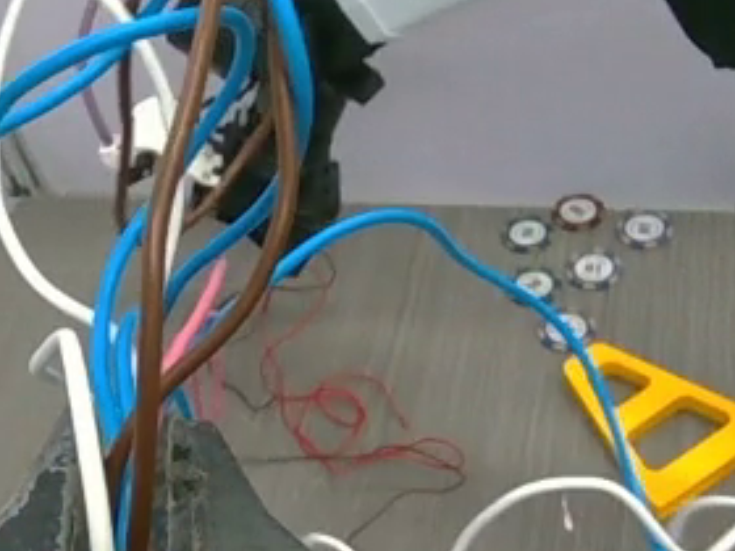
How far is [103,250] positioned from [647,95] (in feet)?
1.534

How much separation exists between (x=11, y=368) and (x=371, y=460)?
0.324m

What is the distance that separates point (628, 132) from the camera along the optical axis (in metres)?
0.939

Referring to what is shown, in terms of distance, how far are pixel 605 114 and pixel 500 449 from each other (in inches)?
11.66

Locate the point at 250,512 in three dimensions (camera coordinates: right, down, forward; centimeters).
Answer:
(-1.1, 2.2, 10.4)

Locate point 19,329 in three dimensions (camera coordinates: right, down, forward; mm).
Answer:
(-301, 47, 950)

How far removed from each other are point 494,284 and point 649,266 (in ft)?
0.383

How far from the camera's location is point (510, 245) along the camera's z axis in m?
0.928

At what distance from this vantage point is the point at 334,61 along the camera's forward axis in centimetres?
64.7

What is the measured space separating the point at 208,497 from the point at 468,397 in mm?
729

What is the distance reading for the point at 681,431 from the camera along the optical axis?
78.2cm

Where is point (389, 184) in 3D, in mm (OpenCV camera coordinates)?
(16, -79, 1019)

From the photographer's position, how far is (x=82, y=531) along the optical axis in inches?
4.11

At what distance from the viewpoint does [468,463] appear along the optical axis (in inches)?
31.08

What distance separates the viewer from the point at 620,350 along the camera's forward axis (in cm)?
81.8

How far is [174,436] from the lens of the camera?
12.8 cm

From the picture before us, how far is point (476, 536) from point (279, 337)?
9.23 inches

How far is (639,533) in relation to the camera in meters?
0.736
